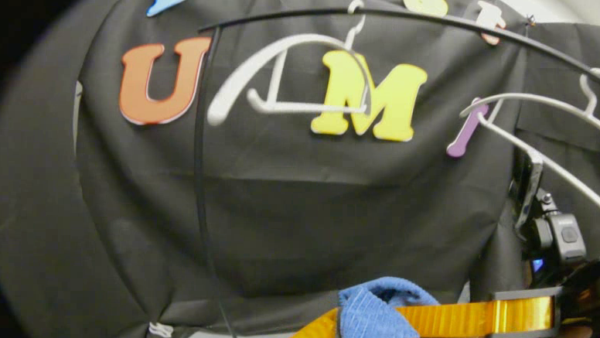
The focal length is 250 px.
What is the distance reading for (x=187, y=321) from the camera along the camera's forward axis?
84.1 centimetres

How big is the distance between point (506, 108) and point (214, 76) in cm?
100.5

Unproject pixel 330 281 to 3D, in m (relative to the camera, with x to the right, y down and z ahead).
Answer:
(0.110, 0.523, 0.912)

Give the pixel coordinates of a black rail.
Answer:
[401,14]

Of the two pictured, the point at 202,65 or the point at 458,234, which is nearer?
the point at 202,65

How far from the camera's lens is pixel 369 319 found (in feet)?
0.333

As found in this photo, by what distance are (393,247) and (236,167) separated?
0.686 m

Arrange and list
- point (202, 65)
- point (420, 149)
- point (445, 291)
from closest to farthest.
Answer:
point (202, 65) < point (420, 149) < point (445, 291)

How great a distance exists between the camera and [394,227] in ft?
2.767

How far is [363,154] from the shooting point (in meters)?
0.710

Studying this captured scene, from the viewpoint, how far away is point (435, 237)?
0.853 m

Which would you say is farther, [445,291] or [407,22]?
[445,291]

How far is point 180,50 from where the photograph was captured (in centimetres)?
56.8

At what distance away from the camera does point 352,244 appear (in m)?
0.845

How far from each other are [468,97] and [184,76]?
900 mm

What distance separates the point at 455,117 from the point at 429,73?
0.649 ft

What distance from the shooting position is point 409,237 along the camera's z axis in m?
0.870

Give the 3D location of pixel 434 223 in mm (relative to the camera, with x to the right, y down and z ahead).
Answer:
(522, 232, 837)

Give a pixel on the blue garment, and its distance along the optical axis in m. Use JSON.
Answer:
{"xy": [370, 318], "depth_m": 0.103}
